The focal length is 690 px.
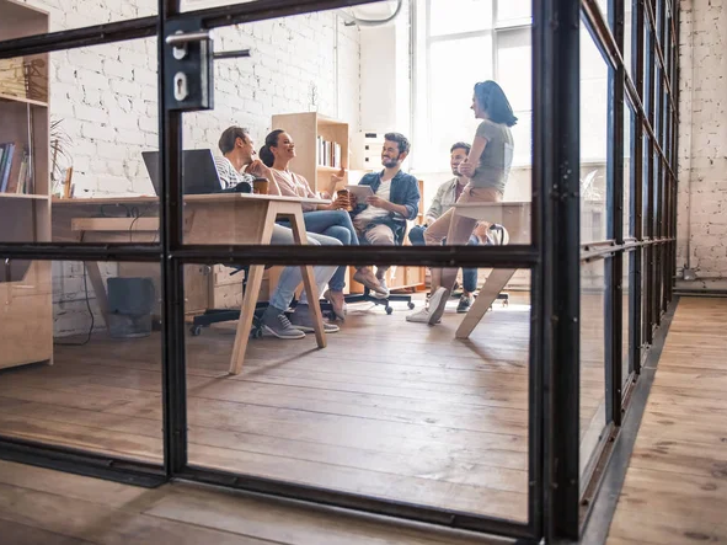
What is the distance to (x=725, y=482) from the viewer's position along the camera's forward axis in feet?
4.62

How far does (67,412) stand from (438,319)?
2.51 metres

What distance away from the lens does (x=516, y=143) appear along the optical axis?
20.5 ft

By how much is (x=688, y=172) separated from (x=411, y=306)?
125 inches

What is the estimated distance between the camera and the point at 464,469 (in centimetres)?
150

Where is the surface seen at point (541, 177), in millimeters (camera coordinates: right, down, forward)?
(277, -147, 1076)

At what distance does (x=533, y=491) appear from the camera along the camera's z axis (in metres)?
1.11

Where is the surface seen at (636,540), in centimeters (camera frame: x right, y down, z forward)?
(44, 44, 113)

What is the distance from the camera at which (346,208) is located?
403 centimetres

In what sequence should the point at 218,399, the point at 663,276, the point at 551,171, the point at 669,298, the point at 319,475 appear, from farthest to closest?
the point at 669,298
the point at 663,276
the point at 218,399
the point at 319,475
the point at 551,171

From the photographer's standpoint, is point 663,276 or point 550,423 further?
point 663,276

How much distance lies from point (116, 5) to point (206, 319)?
1854 millimetres

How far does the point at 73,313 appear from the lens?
3638 millimetres

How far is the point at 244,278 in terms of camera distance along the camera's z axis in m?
3.95

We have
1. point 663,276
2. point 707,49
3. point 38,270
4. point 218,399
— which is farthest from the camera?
point 707,49

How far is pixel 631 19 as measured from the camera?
2.07 metres

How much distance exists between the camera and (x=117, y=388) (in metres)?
2.39

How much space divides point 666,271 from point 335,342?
2.27 metres

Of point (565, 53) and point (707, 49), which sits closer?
point (565, 53)

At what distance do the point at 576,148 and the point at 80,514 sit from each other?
1067 mm

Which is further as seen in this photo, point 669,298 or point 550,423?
point 669,298

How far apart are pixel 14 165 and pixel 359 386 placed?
1639mm

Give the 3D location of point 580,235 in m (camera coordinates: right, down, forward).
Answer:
(0.35, -0.06, 1.11)
